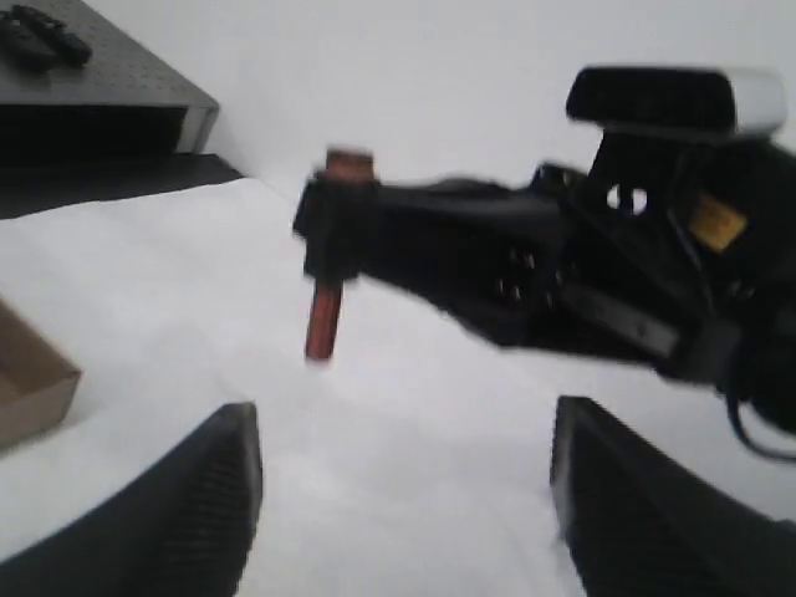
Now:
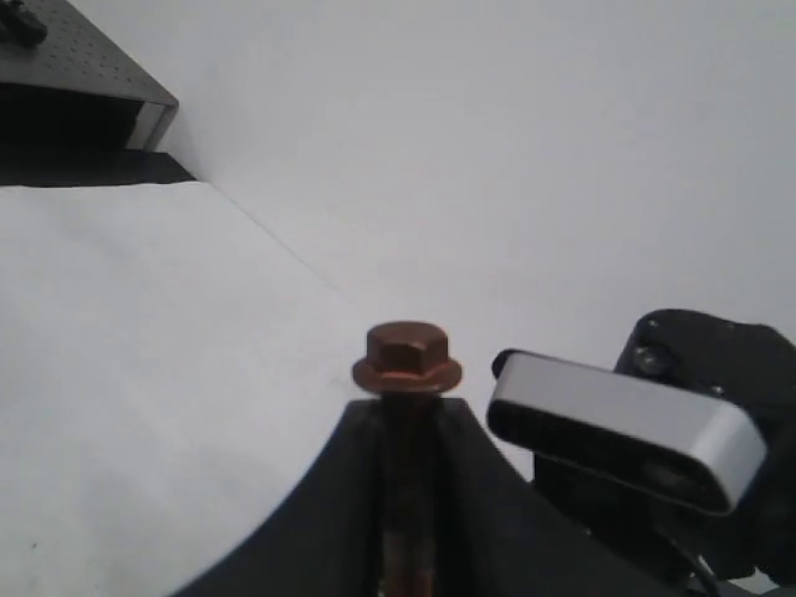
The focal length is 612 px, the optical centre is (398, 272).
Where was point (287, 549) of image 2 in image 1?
on the gripper
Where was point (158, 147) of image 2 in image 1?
[205, 149]
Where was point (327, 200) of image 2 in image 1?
hidden
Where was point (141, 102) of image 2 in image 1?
[185, 108]
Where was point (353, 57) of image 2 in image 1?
[383, 41]
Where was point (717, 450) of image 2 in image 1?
moved
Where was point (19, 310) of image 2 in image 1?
[110, 318]
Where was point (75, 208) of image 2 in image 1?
[141, 217]
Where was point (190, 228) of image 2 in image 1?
[245, 224]
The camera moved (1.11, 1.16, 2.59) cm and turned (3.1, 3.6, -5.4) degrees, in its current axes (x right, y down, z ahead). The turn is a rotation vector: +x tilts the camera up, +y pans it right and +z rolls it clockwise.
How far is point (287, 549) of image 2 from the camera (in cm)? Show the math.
Match in image 1: it moves with the camera, so can't triangulate
Depth ≈ 6.9 cm
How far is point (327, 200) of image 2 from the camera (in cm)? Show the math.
Match in image 1: hidden, so can't triangulate
Depth ≈ 72.4 cm
